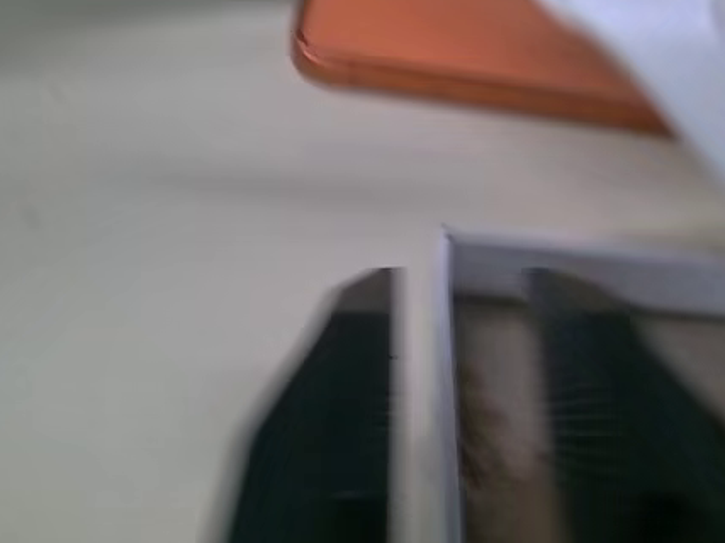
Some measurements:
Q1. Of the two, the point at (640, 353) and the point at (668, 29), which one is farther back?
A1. the point at (668, 29)

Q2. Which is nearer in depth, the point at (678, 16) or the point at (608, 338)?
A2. the point at (608, 338)

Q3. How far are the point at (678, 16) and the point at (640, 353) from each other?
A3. approx. 6.9 cm

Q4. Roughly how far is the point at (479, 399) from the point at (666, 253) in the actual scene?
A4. approx. 4.8 cm

